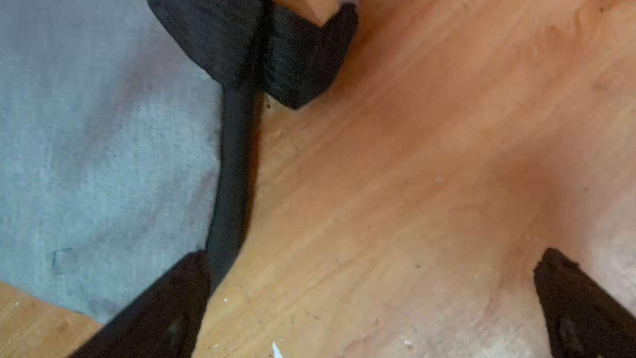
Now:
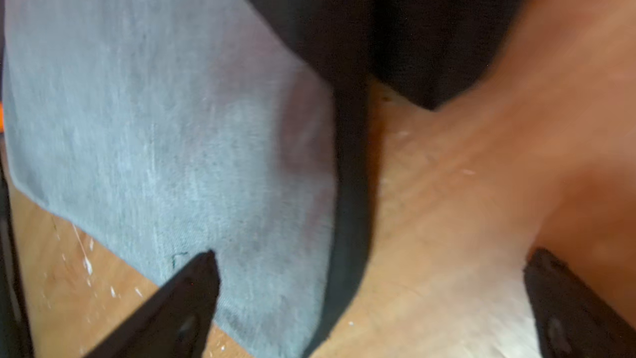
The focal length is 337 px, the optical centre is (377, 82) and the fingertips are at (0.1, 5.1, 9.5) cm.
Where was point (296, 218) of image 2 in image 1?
[184, 199]
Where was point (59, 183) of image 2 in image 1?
out of view
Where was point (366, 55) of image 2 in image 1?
[253, 71]
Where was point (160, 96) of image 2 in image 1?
[67, 99]
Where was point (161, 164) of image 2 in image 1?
[57, 161]
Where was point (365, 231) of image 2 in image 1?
[244, 212]
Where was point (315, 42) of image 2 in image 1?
[214, 58]
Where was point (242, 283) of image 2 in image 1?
[127, 266]
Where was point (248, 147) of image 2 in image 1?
[148, 139]
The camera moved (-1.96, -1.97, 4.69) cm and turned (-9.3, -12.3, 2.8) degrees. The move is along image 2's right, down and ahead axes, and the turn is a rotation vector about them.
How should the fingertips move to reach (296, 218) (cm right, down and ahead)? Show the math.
Same point in image 1: (184, 199)
Lens distortion: small
Without the rotation = (184, 199) rotated by (9.3, 12.3, -2.8) degrees = (280, 139)
Disparity in y = 139 - 218 = -79 px
Pixels from centre = 139 - 82 = 57 px
Depth = (focal length · move down - pixels from centre · move ahead) / disparity = (337 · (-1.97) - 57 · 4.69) / (-79) = (-663.89 - 267.33) / (-79) = -931.22 / (-79) = 11.8 cm
Right of the camera ≈ -2.8 cm
Down from the camera ≈ 4.5 cm
From the fingertips = (right, down, depth) - fingertips = (-2.8, 4.5, 11.8) - (0.1, 5.1, 9.5) = (-2.9, -0.6, 2.3) cm
If I closed now, would that point be between the fingertips? no
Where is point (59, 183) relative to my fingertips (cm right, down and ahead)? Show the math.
Same point in image 1: out of view, so can't triangulate
Estimated depth ≈ 20.1 cm
Right of the camera ≈ -19.0 cm
Down from the camera ≈ 5.6 cm
From the fingertips = (right, down, depth) - fingertips = (-19.0, 5.6, 20.1) - (0.1, 5.1, 9.5) = (-19.1, 0.5, 10.6) cm
If I closed now, would that point be between the fingertips? no
